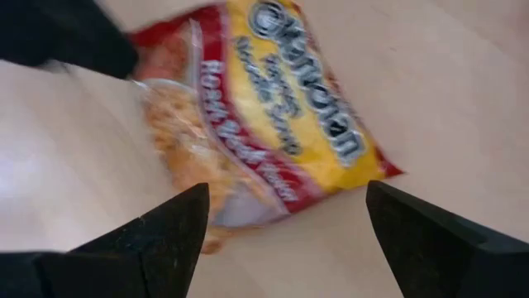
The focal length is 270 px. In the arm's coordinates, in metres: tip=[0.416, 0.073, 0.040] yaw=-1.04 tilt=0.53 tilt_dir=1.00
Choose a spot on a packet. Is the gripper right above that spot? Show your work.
Packet: at (273, 116)
Spot straight below the gripper: (296, 192)
Error right in the picture: about -0.010 m
Error up in the picture: about 0.036 m
Picture right, in the arm's axes = (cos(yaw), sin(yaw)) = (cos(-1.04), sin(-1.04)) = (0.506, -0.862)
Picture up, in the arm's axes = (-sin(yaw), cos(yaw)) = (0.862, 0.506)
Move = error right * picture right + error up * picture up = -0.010 * (0.506, -0.862) + 0.036 * (0.862, 0.506) = (0.026, 0.027) m
Goal = tip + move = (0.416, 0.073) + (0.026, 0.027) = (0.442, 0.100) m
Length of the move = sqrt(0.026^2 + 0.027^2) = 0.037 m
Lined up (within 0.02 m)? 0.037 >= 0.02, so no
